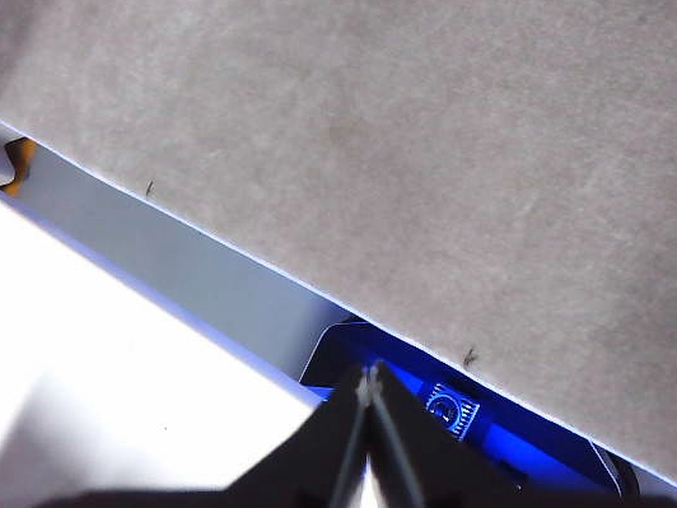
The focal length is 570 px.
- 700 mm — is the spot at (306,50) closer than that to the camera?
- Yes.
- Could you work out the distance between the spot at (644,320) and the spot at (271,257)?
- 183 mm.
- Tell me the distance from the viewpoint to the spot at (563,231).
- 245 mm.
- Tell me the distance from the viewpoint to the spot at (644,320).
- 226 mm.
